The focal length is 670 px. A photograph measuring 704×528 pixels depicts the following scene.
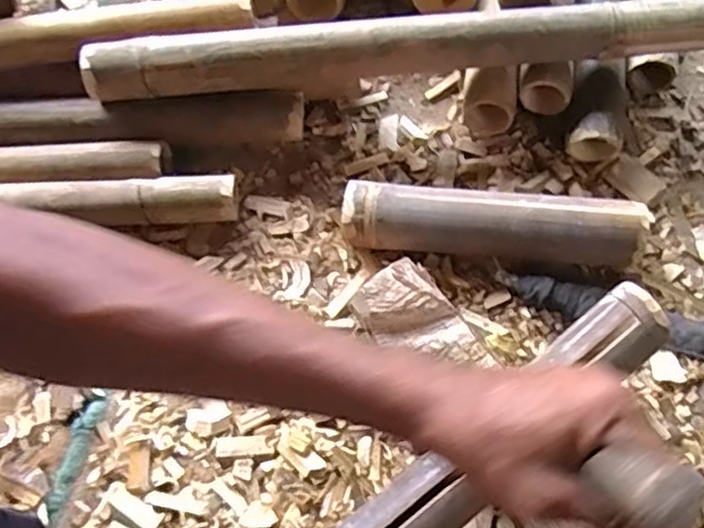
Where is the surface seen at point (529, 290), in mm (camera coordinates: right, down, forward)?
(159, 24, 579)

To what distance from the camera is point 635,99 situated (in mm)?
674

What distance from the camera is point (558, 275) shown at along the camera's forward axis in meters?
0.59

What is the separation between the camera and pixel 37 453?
22.42 inches

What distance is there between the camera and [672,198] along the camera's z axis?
627 mm

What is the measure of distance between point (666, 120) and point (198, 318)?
0.55m

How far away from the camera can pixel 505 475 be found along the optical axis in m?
0.30

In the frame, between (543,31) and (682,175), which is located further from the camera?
(682,175)

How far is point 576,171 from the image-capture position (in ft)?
2.11

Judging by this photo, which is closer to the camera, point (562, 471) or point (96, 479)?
point (562, 471)

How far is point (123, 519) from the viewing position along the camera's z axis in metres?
0.55

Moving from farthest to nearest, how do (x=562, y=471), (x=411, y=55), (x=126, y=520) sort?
(x=411, y=55) → (x=126, y=520) → (x=562, y=471)

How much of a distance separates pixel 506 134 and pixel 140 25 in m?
0.36

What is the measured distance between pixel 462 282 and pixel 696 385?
0.733 feet

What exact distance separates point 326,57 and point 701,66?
0.41m

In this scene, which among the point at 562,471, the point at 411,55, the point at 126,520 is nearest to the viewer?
the point at 562,471

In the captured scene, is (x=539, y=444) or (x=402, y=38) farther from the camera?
(x=402, y=38)

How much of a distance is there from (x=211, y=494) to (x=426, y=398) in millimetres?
301

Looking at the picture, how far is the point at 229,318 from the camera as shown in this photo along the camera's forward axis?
0.32 metres

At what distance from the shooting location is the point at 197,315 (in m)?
0.32

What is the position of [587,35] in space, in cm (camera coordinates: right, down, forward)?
(21.4, -20.8, 58.0)

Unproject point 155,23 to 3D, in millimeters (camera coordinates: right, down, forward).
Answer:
(-175, -218, 623)

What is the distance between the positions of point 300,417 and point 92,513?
172mm
